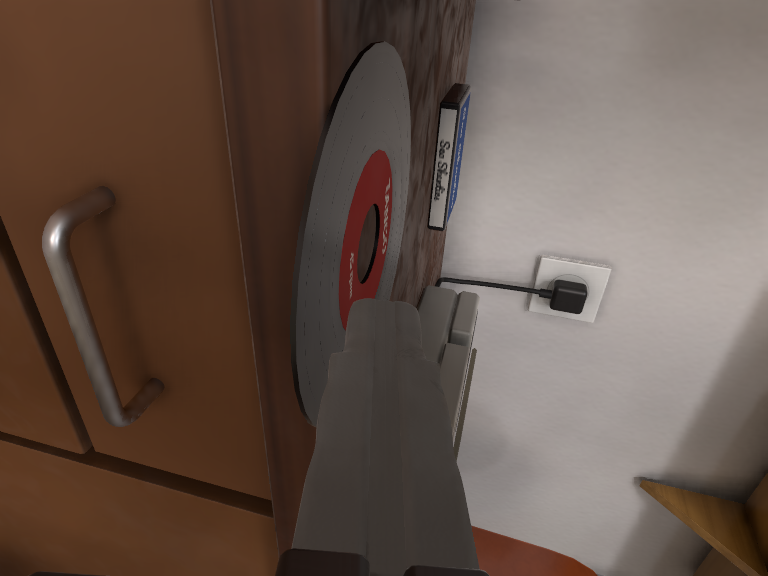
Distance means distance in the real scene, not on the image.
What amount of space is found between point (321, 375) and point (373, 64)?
12.4cm

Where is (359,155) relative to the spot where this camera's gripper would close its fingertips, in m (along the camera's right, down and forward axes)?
(-0.009, -0.064, 0.036)

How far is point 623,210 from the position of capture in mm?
587

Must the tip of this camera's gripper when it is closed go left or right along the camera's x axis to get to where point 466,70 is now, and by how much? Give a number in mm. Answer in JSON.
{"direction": "right", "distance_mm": 85}

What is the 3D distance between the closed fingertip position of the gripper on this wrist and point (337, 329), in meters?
0.055

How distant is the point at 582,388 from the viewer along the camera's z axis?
2.410 feet

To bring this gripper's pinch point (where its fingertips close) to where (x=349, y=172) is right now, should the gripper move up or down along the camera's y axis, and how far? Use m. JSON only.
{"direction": "up", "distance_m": 0.055}

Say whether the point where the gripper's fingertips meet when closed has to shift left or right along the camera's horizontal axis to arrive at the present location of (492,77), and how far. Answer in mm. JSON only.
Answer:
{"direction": "right", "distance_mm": 116}

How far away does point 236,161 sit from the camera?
185 mm

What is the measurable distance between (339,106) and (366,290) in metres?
0.107

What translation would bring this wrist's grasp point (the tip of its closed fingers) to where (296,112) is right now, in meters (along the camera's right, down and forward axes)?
(-0.028, -0.069, 0.002)

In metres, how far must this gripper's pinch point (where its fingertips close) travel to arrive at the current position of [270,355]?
0.086

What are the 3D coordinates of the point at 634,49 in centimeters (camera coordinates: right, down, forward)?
(24.4, -23.2, 50.3)

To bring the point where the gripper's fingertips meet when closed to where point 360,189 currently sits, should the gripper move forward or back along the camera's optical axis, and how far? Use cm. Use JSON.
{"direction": "forward", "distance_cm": 4.6}

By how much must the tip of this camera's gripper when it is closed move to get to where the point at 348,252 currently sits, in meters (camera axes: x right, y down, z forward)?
(-0.014, -0.026, 0.046)

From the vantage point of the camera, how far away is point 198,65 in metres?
0.194

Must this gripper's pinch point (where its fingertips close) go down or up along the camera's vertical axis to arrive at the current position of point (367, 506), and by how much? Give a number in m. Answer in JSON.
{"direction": "down", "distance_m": 0.023}

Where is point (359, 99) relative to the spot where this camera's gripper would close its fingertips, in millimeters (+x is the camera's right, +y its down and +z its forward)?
(-9, -81, 23)

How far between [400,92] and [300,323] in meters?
0.139

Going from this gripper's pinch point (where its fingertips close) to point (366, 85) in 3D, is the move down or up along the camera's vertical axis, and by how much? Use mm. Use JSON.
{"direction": "up", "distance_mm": 88}
